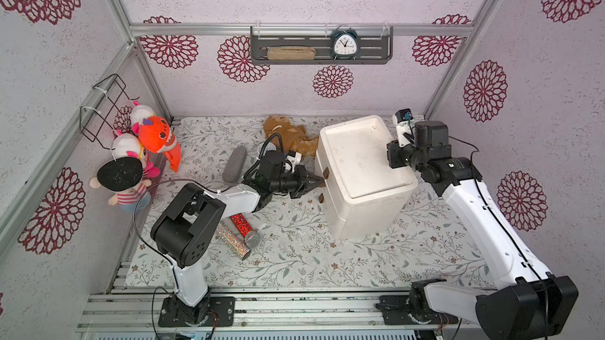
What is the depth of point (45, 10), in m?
0.635
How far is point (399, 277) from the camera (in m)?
0.818
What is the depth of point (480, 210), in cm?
47.3
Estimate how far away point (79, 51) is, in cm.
74.1
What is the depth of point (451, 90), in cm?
112.4
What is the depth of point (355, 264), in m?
0.844
